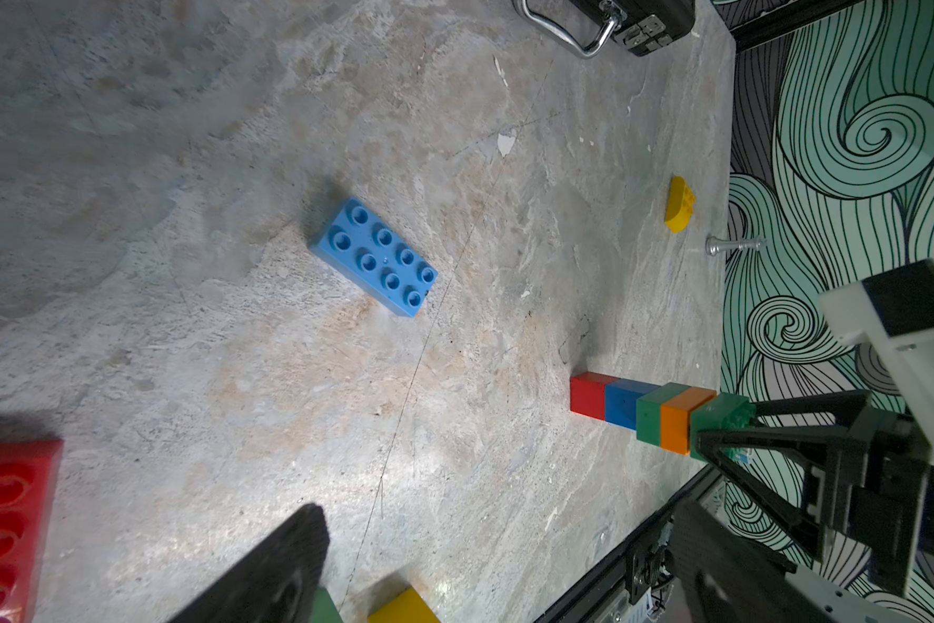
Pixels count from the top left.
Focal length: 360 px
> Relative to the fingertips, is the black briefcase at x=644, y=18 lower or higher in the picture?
Higher.
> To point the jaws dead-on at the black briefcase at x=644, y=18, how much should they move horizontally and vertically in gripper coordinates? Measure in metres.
Right: 0.136 metres, up: 0.169 metres.
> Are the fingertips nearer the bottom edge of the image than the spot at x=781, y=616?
No.
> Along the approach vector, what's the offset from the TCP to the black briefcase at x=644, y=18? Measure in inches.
13.8 inches.
